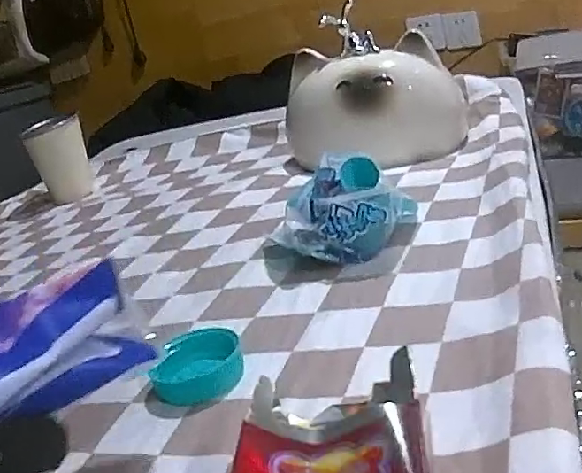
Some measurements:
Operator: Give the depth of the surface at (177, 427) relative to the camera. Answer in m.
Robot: 0.30
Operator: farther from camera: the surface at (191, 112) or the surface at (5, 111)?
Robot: surface at (5, 111)
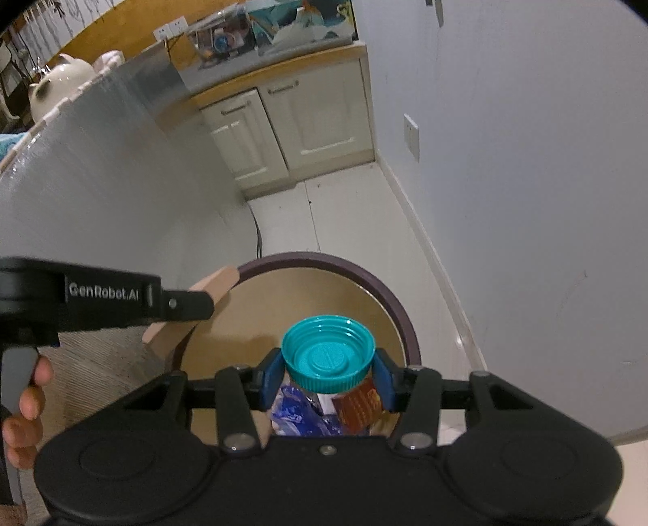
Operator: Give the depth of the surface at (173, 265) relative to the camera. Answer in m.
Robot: 0.51
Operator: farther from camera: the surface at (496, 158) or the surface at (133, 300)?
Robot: surface at (496, 158)
